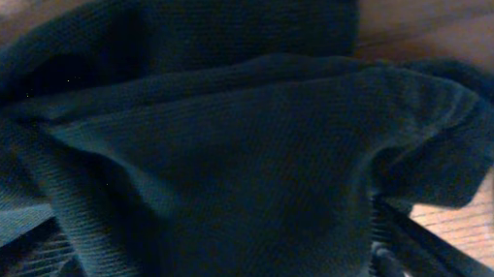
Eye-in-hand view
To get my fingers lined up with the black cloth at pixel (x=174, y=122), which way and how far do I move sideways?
Left by 1.1 cm
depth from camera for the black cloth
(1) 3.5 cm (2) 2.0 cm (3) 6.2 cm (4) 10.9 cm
(3)
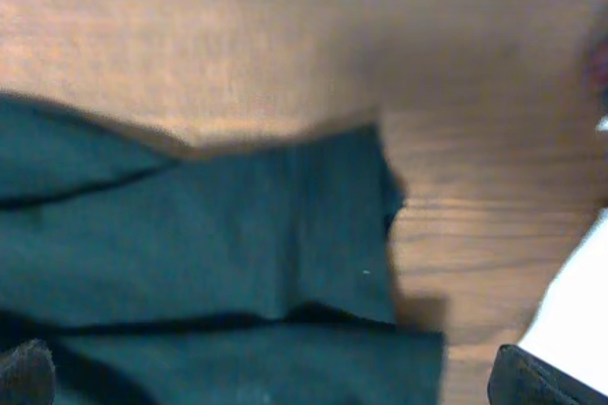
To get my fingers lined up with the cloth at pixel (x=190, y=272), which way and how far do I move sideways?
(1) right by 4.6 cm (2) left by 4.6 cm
(2)
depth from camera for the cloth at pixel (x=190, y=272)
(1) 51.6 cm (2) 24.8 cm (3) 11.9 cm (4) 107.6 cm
(2)
